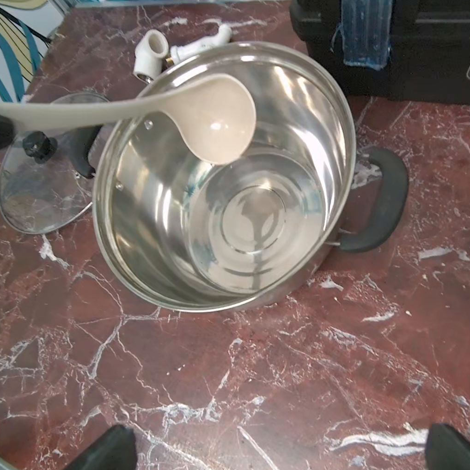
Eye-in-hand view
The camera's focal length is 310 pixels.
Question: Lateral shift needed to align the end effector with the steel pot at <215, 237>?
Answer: 82 millimeters left, approximately.

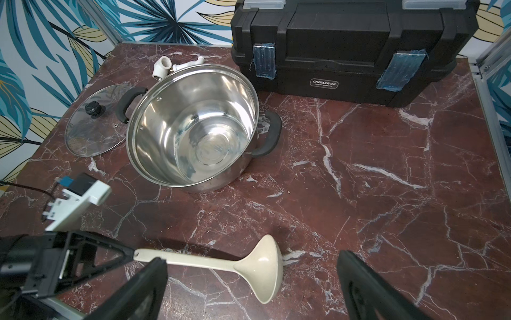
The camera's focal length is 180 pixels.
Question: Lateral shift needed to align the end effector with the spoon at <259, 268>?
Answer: 13 millimeters right, approximately.

